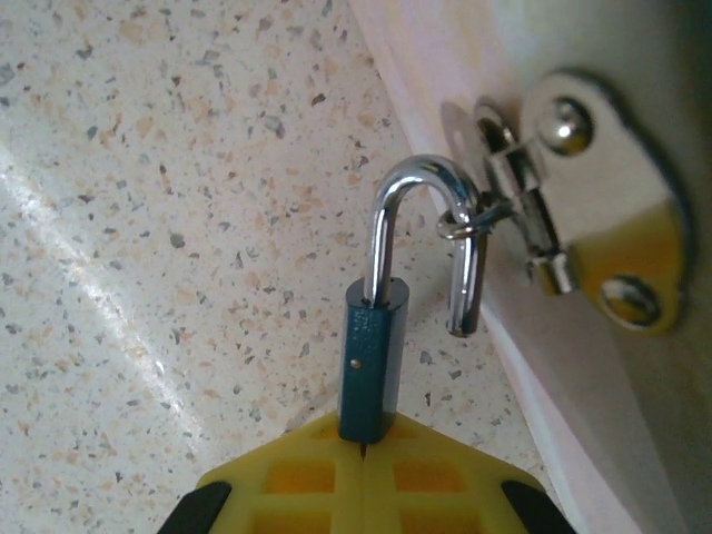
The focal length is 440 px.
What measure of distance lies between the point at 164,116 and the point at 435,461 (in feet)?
0.31

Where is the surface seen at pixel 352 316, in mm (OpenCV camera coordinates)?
(-1, 8, 73)

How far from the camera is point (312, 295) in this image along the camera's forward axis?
0.11 metres

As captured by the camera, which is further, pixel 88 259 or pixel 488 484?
pixel 88 259

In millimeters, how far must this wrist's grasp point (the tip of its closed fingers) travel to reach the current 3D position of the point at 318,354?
28

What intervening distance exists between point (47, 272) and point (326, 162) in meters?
0.07

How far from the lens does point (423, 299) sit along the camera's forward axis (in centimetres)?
11.5

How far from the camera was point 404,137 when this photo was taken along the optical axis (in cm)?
10.7

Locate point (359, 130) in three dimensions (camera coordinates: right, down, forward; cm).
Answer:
(0.1, -3.4, 10.5)

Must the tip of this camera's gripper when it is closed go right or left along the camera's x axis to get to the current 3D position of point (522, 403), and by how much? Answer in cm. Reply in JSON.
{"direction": "right", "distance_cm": 4.3}

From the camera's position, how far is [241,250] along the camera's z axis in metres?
0.11

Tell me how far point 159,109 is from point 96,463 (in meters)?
0.09

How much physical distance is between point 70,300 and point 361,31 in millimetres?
96

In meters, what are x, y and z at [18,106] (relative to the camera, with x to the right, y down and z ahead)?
(-0.077, -0.038, 0.098)

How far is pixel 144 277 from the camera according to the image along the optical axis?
0.353 feet

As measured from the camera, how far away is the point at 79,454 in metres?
0.12

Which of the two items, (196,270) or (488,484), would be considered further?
(196,270)

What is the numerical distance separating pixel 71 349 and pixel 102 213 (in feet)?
0.12

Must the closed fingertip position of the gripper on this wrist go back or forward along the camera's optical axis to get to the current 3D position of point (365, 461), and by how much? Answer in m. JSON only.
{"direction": "back", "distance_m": 0.023}

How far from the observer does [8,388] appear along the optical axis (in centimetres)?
11.0

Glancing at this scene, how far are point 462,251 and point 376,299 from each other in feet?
0.06

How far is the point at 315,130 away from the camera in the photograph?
105 mm

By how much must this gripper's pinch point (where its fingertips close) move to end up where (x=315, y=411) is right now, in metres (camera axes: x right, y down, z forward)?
(-0.013, 0.003, 0.026)

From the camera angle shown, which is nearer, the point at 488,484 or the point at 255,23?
the point at 488,484

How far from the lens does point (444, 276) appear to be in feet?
0.38
